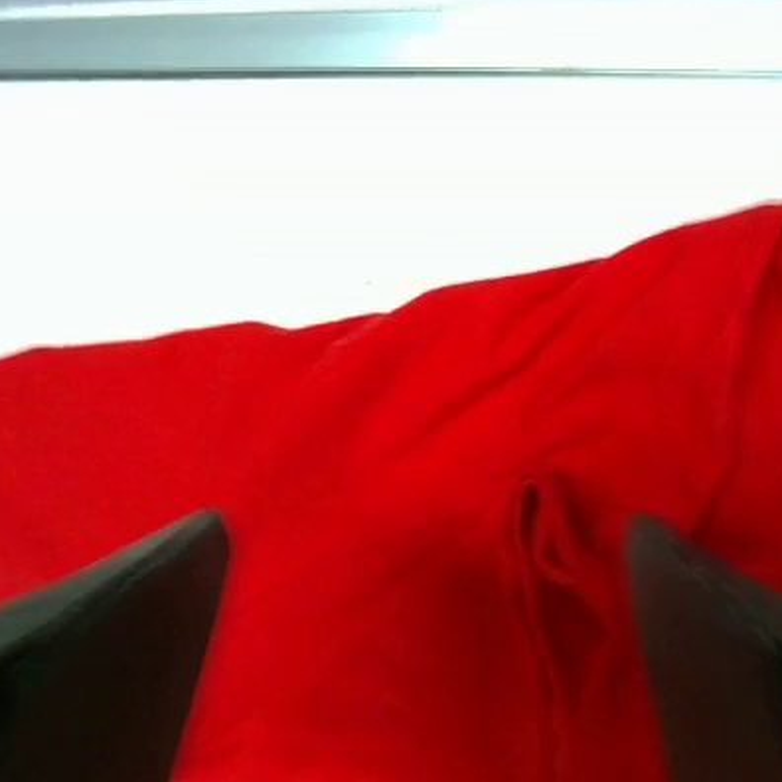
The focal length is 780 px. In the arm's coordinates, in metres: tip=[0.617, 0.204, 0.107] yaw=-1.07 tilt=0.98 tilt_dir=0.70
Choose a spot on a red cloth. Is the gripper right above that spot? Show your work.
Red cloth: pixel (419, 613)
Where the gripper would land: (511, 521)
Error right in the picture ≈ -0.028 m
Error up in the picture ≈ -0.028 m
Picture right, in the arm's axes = (cos(yaw), sin(yaw)) = (cos(-1.07), sin(-1.07)) = (0.480, -0.877)
Picture up, in the arm's axes = (-sin(yaw), cos(yaw)) = (0.877, 0.480)
Move = error right × picture right + error up × picture up = -0.028 × (0.480, -0.877) + (-0.028) × (0.877, 0.480) = (-0.038, 0.011) m
Target = tip + move = (0.617, 0.204) + (-0.038, 0.011) = (0.579, 0.215) m
Distance to move = √((-0.038)² + 0.011²) = 0.040 m
Lined up (within 0.02 m)? 0.040 ≥ 0.02, so no
